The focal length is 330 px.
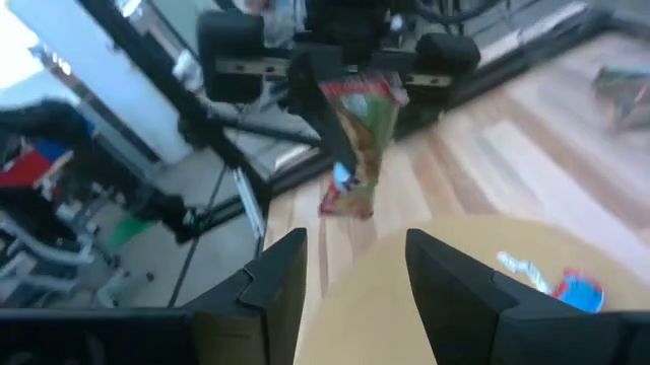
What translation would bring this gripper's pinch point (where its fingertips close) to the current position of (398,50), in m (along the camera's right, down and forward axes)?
(0.037, -0.108, 0.109)

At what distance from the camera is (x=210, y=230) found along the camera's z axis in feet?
2.69

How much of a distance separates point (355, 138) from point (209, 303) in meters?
0.14

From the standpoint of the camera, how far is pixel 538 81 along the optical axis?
57.7 centimetres

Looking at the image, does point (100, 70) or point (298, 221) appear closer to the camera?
point (298, 221)

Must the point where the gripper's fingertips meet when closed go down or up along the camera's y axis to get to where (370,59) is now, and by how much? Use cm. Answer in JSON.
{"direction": "up", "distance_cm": 10.1}

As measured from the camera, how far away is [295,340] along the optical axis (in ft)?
0.29

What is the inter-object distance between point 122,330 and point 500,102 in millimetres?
668

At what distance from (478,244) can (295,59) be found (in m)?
0.34

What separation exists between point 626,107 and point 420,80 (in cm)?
38.3

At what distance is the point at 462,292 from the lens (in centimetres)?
7.0

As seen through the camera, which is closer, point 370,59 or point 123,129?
point 370,59

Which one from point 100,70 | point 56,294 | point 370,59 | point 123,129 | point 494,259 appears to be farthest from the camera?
point 123,129

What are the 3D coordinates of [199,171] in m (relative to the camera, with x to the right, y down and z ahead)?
(-1.435, -0.141, 3.728)

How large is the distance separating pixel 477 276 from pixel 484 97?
25.34 inches

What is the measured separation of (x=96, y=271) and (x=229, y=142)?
2970 mm

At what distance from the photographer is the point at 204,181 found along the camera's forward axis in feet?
11.15

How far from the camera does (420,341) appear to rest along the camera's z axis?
365 mm

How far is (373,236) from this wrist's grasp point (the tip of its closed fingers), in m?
0.42

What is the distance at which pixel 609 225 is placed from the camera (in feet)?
1.15

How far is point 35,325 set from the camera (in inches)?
1.38

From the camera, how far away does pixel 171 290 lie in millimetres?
2312

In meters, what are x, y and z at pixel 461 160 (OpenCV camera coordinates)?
(0.220, -0.039, 0.538)

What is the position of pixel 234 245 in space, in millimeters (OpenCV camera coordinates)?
(-198, 132, 707)

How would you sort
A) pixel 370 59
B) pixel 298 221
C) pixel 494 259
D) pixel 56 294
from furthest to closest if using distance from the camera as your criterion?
pixel 56 294 → pixel 298 221 → pixel 494 259 → pixel 370 59

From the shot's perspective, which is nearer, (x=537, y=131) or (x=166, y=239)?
(x=537, y=131)

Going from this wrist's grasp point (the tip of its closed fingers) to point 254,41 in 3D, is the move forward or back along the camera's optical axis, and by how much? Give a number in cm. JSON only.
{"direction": "forward", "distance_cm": 9.0}
